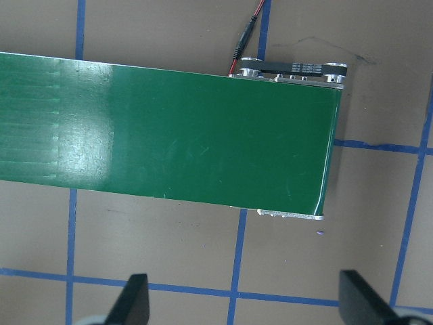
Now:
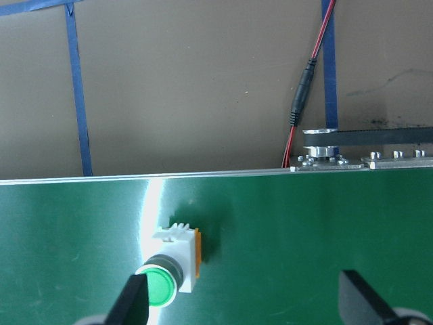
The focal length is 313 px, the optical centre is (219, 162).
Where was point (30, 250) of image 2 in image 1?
[33, 108]
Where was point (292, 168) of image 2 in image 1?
[230, 75]
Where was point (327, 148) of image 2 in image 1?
[253, 70]
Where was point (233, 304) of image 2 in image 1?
[179, 160]
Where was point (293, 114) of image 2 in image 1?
[236, 50]
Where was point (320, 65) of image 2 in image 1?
[259, 21]
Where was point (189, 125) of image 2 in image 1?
[164, 46]
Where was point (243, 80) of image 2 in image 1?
[207, 21]
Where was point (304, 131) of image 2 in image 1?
[241, 57]
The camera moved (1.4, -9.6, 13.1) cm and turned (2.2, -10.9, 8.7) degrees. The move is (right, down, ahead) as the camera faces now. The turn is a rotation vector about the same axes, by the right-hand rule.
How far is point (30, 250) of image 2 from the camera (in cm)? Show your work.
Same point in image 1: (33, 108)
Lens distortion: small
Corrected for the turn = (33, 108) rotated by (-2.2, 10.9, -8.7) degrees = (102, 146)
Parallax in y = 146 - 250 = -104 px
Pixels from centre = 146 - 162 = -16 px
Depth = (focal length · move down - pixels from centre · move ahead) / parallax = (313 · (-9.6) - (-16) · 13.1) / (-104) = (-3004.8 - (-209.6)) / (-104) = -2795.2 / (-104) = 26.9 cm
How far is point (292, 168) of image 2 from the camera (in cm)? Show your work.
Same point in image 1: (230, 75)
Lens distortion: small
Corrected for the turn = (230, 75) rotated by (-2.2, 10.9, -8.7) degrees = (277, 81)
Parallax in y = 81 - 168 = -87 px
Pixels from centre = 81 - 162 = -81 px
Depth = (focal length · move down - pixels from centre · move ahead) / parallax = (313 · (-9.6) - (-81) · 13.1) / (-87) = (-3004.8 - (-1061.1)) / (-87) = -1943.7 / (-87) = 22.3 cm
